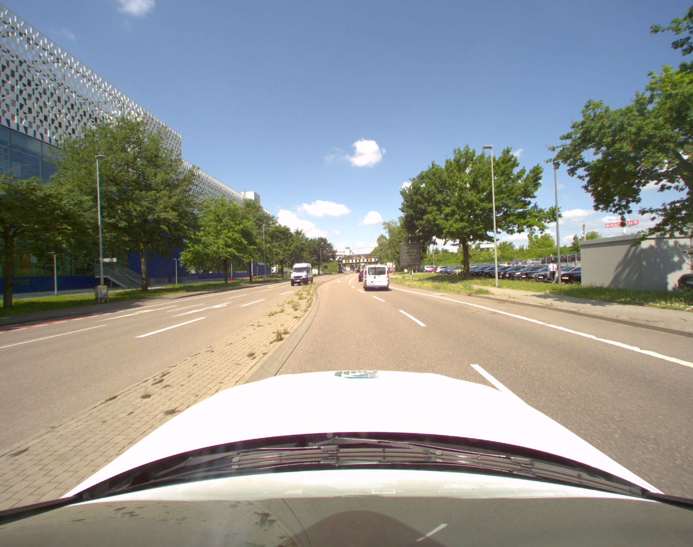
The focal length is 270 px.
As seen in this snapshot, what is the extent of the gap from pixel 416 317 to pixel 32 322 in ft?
58.4

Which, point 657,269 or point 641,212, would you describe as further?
point 657,269

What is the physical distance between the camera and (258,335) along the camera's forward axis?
18.8 ft

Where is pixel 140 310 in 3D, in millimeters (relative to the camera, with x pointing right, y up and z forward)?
(-11454, -2027, 15197)

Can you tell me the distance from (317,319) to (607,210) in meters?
10.7

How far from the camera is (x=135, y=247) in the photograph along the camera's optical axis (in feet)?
82.6

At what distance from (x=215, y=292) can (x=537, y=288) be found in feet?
90.7

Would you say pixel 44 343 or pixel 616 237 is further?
pixel 616 237

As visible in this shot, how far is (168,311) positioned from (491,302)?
618 inches

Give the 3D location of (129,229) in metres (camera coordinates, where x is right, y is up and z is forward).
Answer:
(-19.49, 3.88, 24.43)

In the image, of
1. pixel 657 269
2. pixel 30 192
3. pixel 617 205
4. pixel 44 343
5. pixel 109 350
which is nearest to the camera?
pixel 109 350

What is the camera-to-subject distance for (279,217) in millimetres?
53341

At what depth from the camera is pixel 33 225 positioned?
16.2 metres

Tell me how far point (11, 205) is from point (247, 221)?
27743 millimetres

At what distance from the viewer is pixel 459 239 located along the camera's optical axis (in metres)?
28.6

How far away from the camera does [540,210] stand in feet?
75.6

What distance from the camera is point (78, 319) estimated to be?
12855 millimetres

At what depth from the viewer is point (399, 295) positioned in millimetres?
16820

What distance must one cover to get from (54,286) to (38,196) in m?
22.7

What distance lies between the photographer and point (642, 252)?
40.3ft

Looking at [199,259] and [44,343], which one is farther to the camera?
[199,259]

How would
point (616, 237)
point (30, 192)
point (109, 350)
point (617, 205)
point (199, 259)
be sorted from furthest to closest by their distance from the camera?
point (199, 259)
point (30, 192)
point (616, 237)
point (617, 205)
point (109, 350)

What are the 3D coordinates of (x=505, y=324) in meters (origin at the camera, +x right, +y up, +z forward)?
(4.33, -1.38, 7.21)
